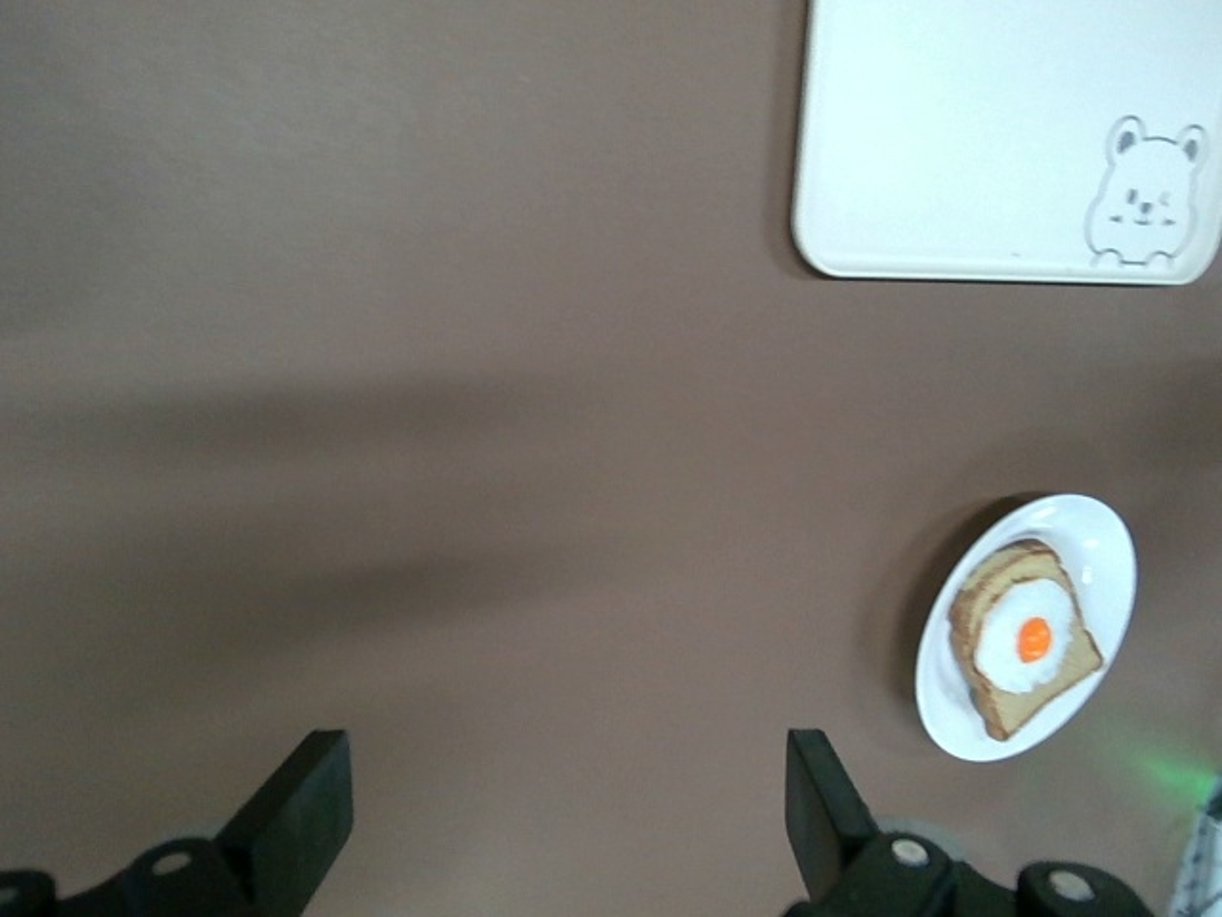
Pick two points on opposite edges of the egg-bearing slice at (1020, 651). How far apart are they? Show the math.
Physical span ≈ 9.1 cm
Edge pixels: (1007, 691), (1044, 578)
Span in the image = √((1044 − 1007)² + (691 − 578)²) = 119 px
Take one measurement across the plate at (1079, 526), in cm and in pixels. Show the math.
Physical span ≈ 22.0 cm
Edge pixels: (944, 749), (1106, 506)
Span in the image = √((1106 − 944)² + (749 − 506)²) = 292 px
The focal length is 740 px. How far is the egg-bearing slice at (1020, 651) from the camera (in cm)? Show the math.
Depth = focal length × physical span / span in the image = 740 × 9.1 / 119 = 56.6 cm
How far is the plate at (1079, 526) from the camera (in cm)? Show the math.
Depth = focal length × physical span / span in the image = 740 × 22.0 / 292 = 55.8 cm
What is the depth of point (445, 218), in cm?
35.1
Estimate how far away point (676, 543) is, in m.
0.451
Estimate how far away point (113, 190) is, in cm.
29.9
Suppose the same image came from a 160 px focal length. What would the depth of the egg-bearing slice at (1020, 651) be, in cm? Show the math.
Depth = focal length × physical span / span in the image = 160 × 9.1 / 119 = 12.2 cm
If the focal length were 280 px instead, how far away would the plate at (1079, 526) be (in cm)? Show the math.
Depth = focal length × physical span / span in the image = 280 × 22.0 / 292 = 21.1 cm
